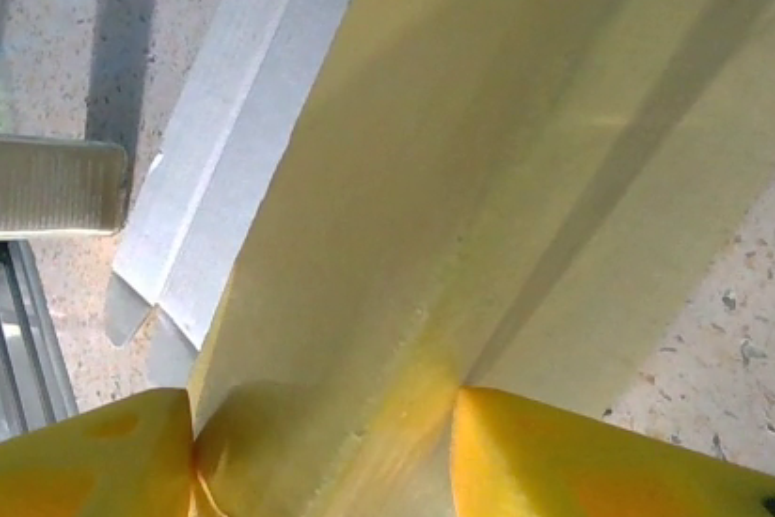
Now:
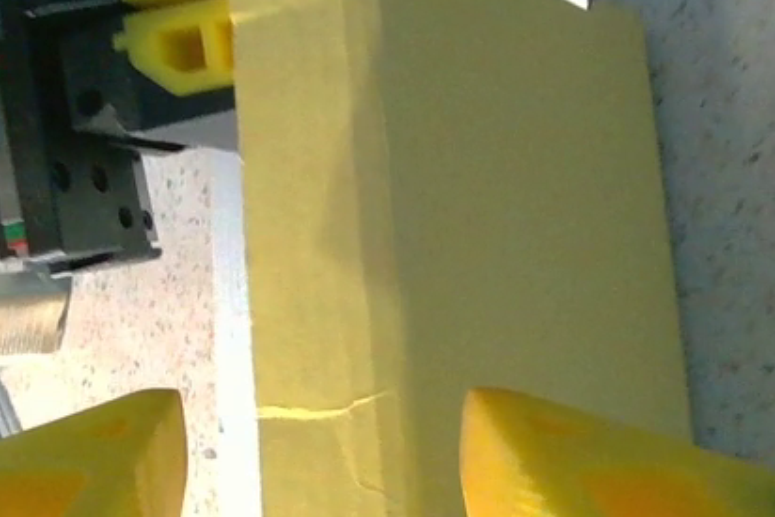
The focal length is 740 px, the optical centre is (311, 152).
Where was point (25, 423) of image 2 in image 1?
[49, 295]
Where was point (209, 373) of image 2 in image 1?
hidden
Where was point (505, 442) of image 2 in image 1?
on the gripper
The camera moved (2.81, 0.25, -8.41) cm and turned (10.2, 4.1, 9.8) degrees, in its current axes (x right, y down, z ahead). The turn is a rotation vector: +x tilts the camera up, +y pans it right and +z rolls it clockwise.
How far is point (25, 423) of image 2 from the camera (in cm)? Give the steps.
Match in image 1: (49, 295)
Lens distortion: small
Corrected for the turn = (49, 295) rotated by (-10.2, -4.1, -9.8) degrees = (13, 496)
Parallax in y = 496 − 423 = 73 px
Pixels from centre = 496 − 152 = 344 px
Depth = (focal length × move down − pixels from centre × move ahead) / parallax = (740 × 0.25 − 344 × (-8.41)) / 73 = (185 − (-2893.04)) / 73 = 3078.04 / 73 = 42.2 cm
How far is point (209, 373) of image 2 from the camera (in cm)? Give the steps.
Match in image 1: hidden, so can't triangulate
Estimated depth ≈ 33.7 cm
